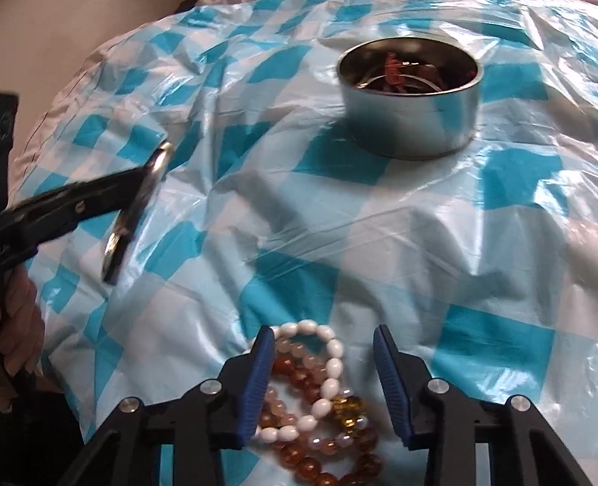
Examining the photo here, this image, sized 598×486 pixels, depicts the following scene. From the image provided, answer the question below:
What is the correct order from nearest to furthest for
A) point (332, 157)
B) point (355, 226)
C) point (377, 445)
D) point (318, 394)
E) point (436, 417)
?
point (436, 417) < point (377, 445) < point (318, 394) < point (355, 226) < point (332, 157)

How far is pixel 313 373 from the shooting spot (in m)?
0.126

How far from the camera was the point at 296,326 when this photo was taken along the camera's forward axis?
14.1 centimetres

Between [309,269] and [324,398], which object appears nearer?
[324,398]

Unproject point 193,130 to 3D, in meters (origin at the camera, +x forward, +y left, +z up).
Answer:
(0.284, 0.120, 0.127)

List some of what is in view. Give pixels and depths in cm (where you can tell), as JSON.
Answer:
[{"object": "sheet", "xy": [460, 256], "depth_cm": 11.5}, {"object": "white oval-bead bracelet", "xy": [322, 370]}, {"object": "metal tin", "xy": [414, 113], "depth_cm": 13.5}, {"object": "bangle", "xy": [132, 219]}]

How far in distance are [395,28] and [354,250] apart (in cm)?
26.1

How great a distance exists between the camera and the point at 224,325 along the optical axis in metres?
0.160

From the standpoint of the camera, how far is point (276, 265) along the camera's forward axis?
0.161 meters

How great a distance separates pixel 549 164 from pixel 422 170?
0.083 m

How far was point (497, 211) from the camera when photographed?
0.382 ft

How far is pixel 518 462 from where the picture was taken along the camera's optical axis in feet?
0.115

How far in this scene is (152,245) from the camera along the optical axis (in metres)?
0.216

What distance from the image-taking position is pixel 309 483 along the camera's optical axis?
9.6 centimetres

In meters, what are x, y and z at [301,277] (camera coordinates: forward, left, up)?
(0.150, -0.001, -0.018)

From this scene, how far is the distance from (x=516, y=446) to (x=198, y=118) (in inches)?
13.80

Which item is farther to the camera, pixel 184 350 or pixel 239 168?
pixel 239 168

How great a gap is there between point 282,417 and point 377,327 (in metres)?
0.065
